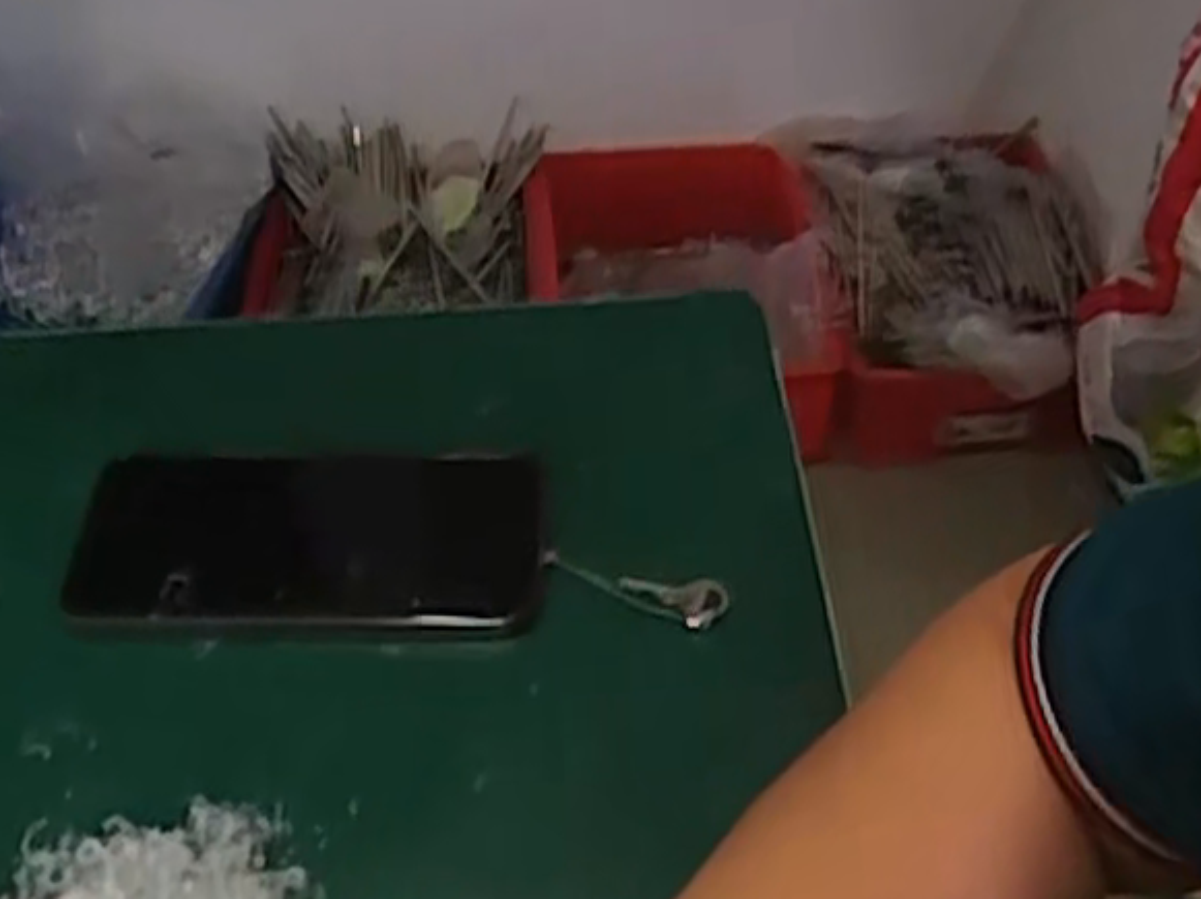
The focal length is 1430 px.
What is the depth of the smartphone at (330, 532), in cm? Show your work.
Edge pixels: (76, 544), (543, 544)
Actual span across the view ≈ 16.3 cm
Span in the image = 543 - 76 = 467 px
Depth = focal length × actual span / span in the image = 1430 × 16.3 / 467 = 49.9 cm
